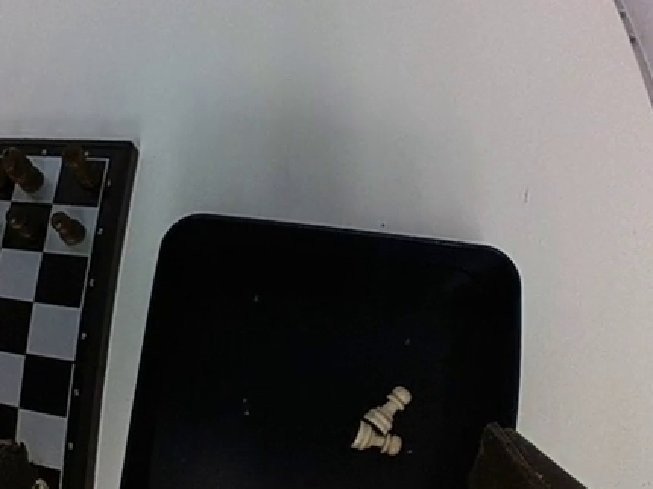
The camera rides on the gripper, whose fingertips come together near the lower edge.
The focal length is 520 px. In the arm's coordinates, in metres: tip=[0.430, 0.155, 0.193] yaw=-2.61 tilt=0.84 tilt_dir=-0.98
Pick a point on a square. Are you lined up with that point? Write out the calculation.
Square: at (2, 368)
Spot straight below the gripper: (278, 430)
Gap right in the picture ≈ -0.164 m
Gap up in the picture ≈ 0.030 m
Picture right, in the arm's axes = (cos(yaw), sin(yaw)) = (cos(-2.61), sin(-2.61)) = (-0.862, -0.507)
Picture up, in the arm's axes = (-sin(yaw), cos(yaw)) = (0.507, -0.862)
Move = gap right × picture right + gap up × picture up = -0.164 × (-0.862, -0.507) + 0.030 × (0.507, -0.862) = (0.157, 0.057) m
Target = tip + move = (0.430, 0.155) + (0.157, 0.057) = (0.587, 0.212) m
Distance to move = √(0.157² + 0.057²) = 0.167 m
Lined up (within 0.02 m)? 0.167 ≥ 0.02, so no
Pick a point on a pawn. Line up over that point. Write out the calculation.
Pawn: at (70, 230)
Spot straight below the gripper: (278, 430)
Gap right in the picture ≈ -0.117 m
Gap up in the picture ≈ 0.112 m
Picture right, in the arm's axes = (cos(yaw), sin(yaw)) = (cos(-2.61), sin(-2.61)) = (-0.862, -0.507)
Picture up, in the arm's axes = (-sin(yaw), cos(yaw)) = (0.507, -0.862)
Move = gap right × picture right + gap up × picture up = -0.117 × (-0.862, -0.507) + 0.112 × (0.507, -0.862) = (0.158, -0.037) m
Target = tip + move = (0.430, 0.155) + (0.158, -0.037) = (0.588, 0.118) m
Distance to move = √(0.158² + (-0.037)²) = 0.162 m
Lined up already (within 0.02 m)? 0.162 ≥ 0.02, so no
